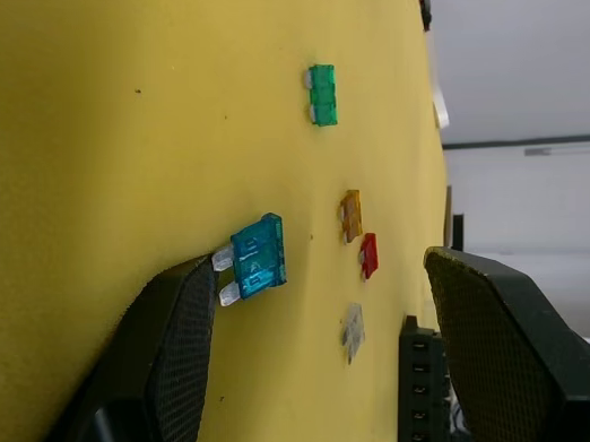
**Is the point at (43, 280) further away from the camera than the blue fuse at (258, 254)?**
no

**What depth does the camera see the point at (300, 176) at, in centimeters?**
13.8 centimeters

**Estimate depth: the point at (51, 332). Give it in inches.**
2.4 inches

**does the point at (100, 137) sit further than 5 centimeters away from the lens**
yes

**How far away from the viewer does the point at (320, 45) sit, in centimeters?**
15.7 centimeters

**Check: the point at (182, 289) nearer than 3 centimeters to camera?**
no

